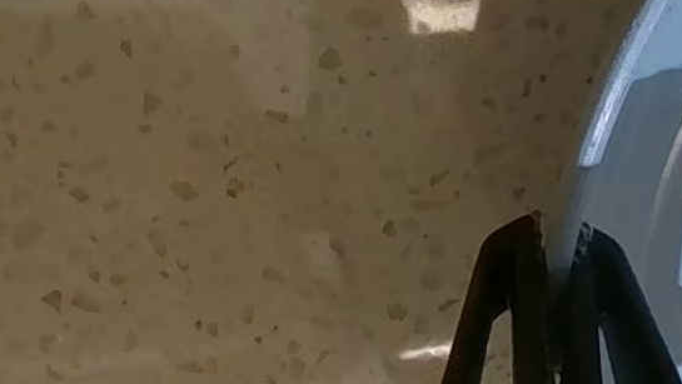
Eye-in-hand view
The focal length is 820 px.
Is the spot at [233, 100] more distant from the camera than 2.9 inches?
Yes

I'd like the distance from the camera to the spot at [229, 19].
14.1 centimetres

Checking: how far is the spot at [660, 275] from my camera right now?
13.8 centimetres

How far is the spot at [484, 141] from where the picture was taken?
14.8 centimetres

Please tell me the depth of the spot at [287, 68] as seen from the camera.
14.3 centimetres

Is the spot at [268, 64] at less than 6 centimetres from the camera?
No

